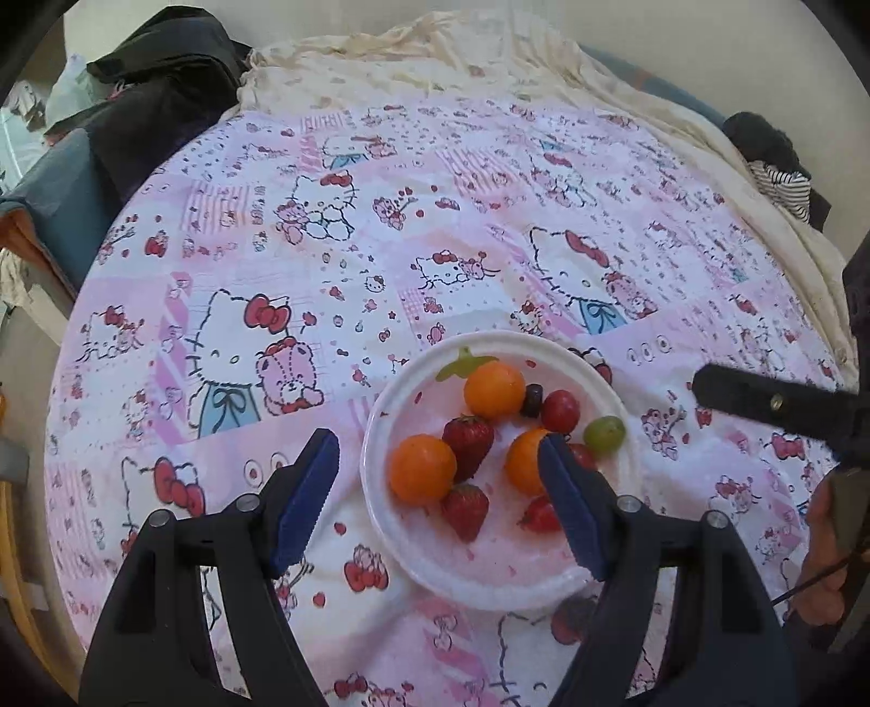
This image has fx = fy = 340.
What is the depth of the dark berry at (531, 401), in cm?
26.0
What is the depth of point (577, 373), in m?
0.252
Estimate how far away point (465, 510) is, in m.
0.186
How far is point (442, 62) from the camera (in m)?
0.805
